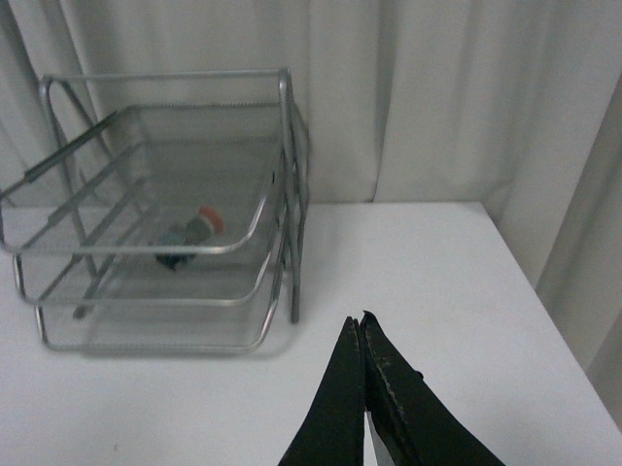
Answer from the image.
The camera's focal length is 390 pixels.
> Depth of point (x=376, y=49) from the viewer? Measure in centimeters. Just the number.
51.6
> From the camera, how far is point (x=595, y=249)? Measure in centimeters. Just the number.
63.2
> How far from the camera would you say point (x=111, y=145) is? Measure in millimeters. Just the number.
586
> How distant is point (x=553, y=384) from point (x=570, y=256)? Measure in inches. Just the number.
13.7
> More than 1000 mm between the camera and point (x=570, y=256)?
No.
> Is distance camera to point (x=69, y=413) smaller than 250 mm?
No.
